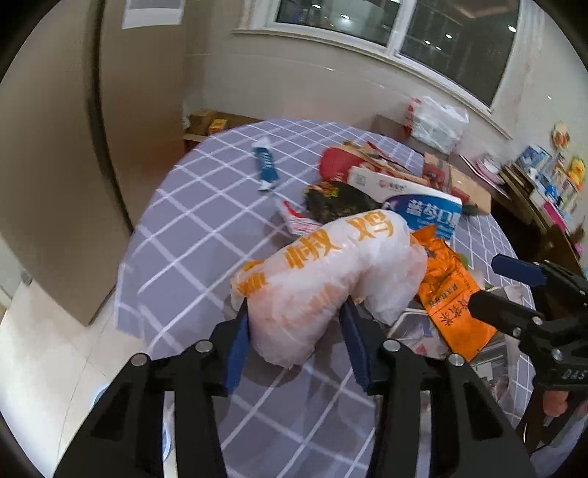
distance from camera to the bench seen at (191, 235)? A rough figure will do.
~6 inches
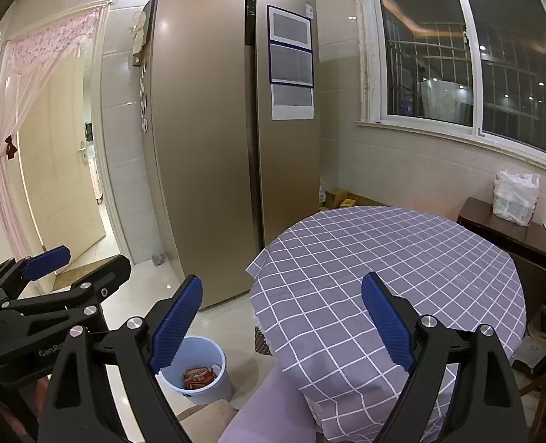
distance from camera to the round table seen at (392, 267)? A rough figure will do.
~15 inches
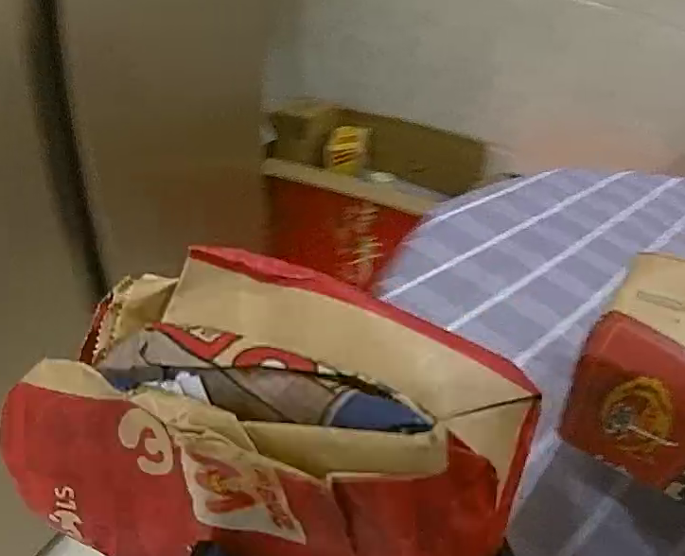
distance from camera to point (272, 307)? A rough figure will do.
~5 inches
